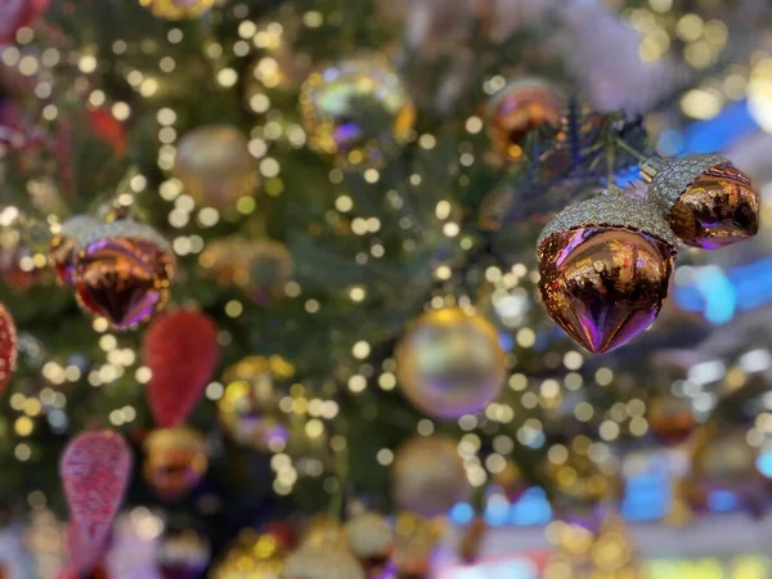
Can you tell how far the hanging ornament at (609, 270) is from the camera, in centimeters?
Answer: 70.5 centimeters
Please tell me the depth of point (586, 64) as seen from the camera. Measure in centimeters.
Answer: 135.1 centimeters
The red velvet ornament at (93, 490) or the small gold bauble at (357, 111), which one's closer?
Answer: the red velvet ornament
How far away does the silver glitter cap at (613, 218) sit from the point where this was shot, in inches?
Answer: 27.9 inches
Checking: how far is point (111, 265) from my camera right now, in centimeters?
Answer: 85.0 centimeters
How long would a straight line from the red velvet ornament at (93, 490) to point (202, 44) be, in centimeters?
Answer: 51.3 centimeters
